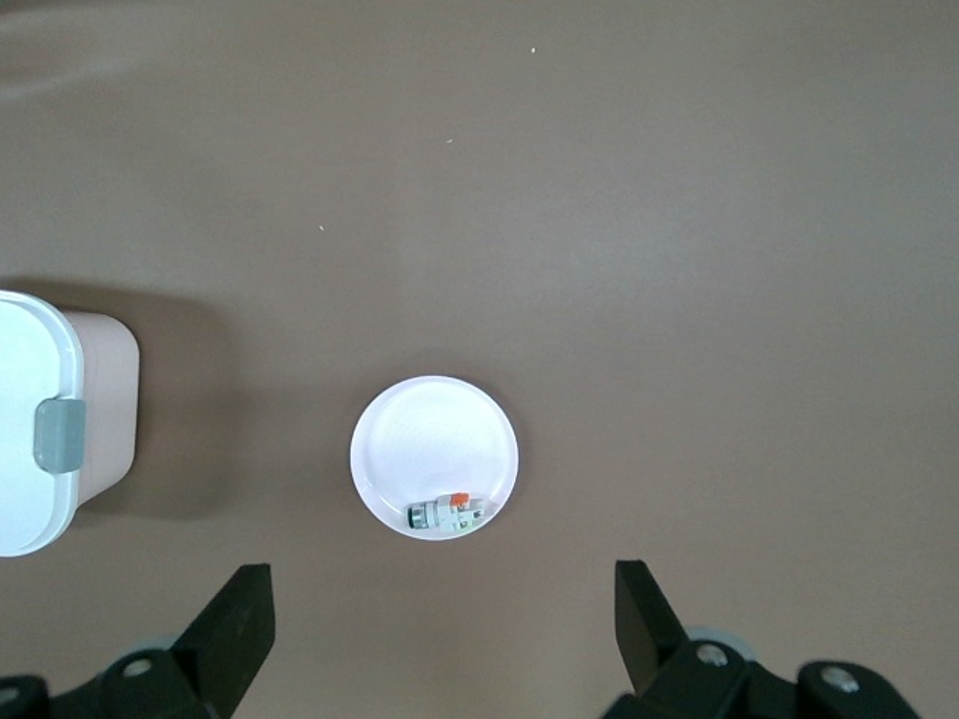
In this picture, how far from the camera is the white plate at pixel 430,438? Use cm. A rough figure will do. 64
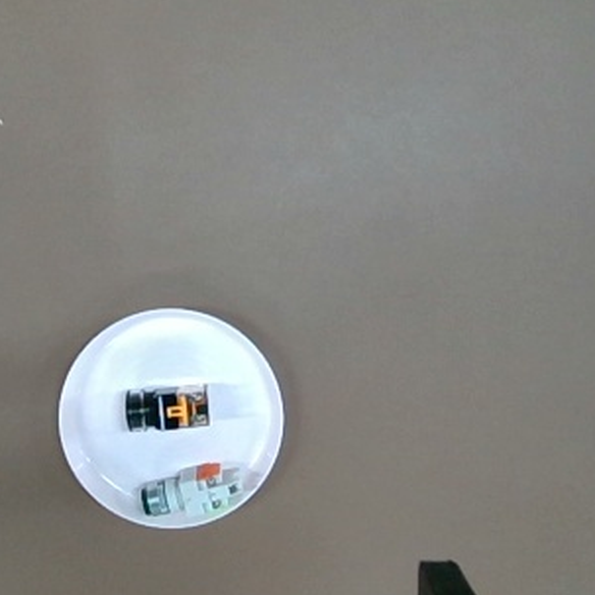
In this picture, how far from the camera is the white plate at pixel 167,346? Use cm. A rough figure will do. 63
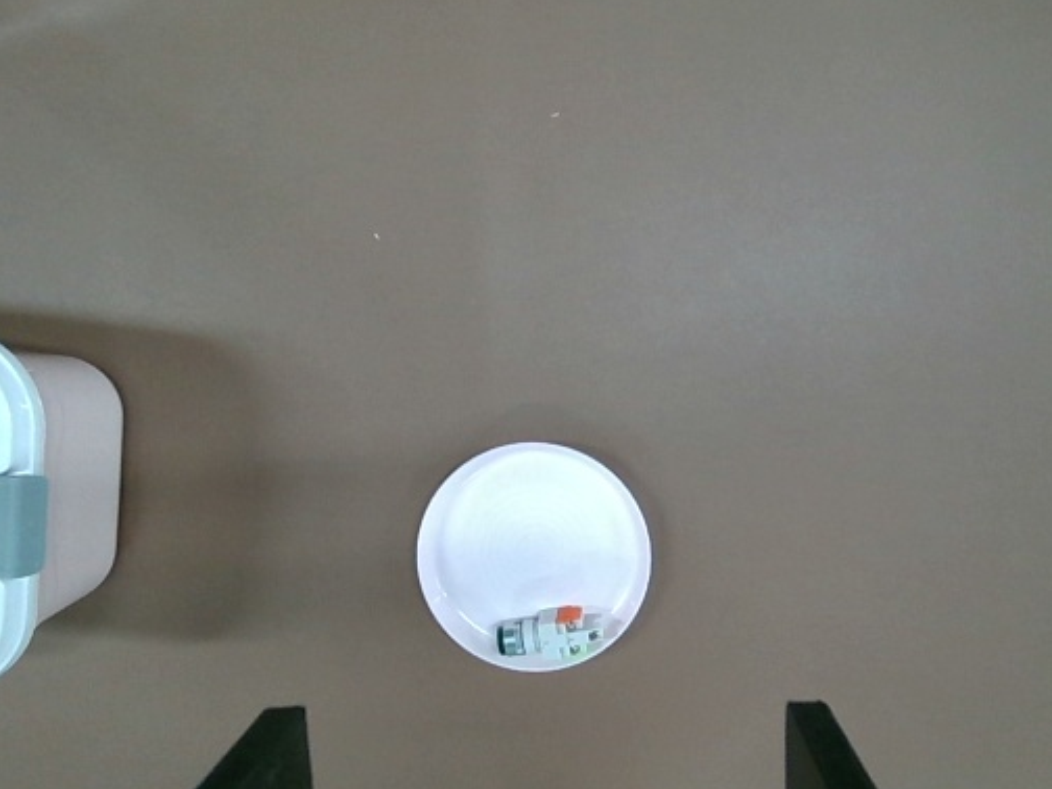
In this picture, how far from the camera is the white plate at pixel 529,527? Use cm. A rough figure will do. 64
